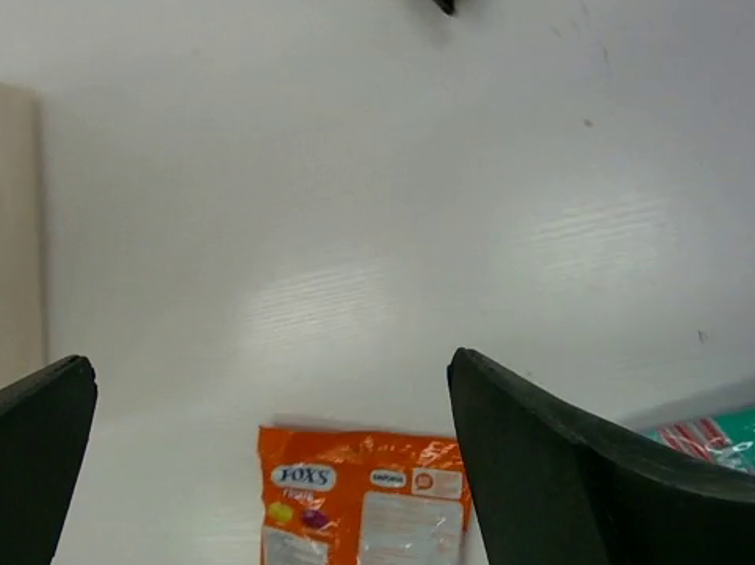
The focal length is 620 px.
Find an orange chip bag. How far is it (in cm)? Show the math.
Pixel: (368, 509)
Edge pixels: (262, 542), (461, 542)
Span in the image = 461 - 262 = 199 px
True span: about 12.3 cm
Distance = focal length * true span / span in the image = 620 * 12.3 / 199 = 38.3 cm
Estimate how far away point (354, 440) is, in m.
0.384
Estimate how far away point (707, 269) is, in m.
0.329
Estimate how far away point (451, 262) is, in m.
0.374
